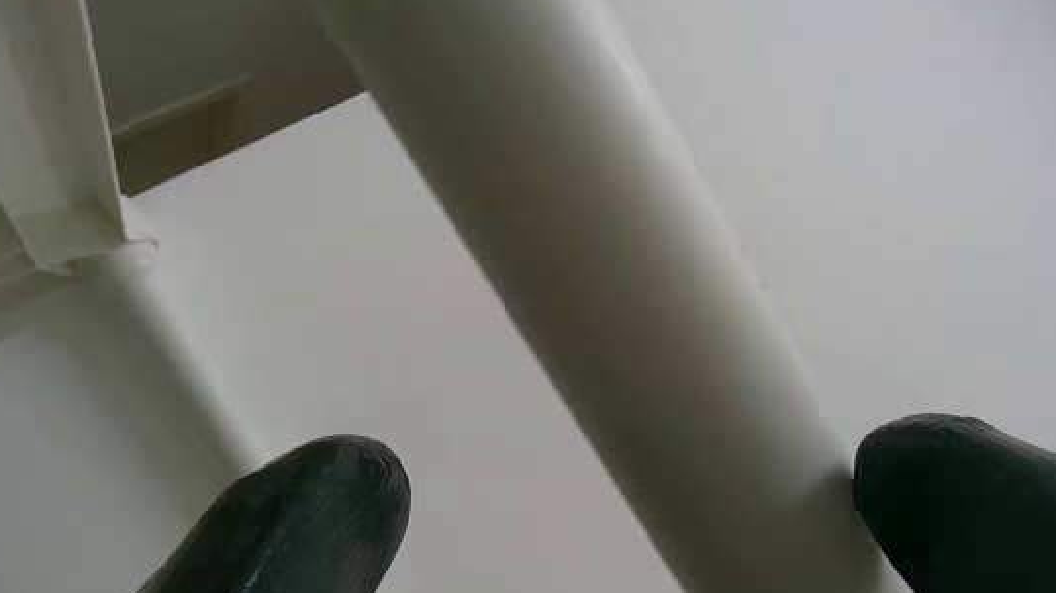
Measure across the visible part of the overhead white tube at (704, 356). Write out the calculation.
Real span ~ 2.6 cm
Edges: (583, 425), (773, 317)
Span in pixels = sqrt((773 - 583)**2 + (425 - 317)**2) = 219 px
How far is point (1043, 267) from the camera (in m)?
0.795
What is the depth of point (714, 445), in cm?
8.7
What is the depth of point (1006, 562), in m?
0.073
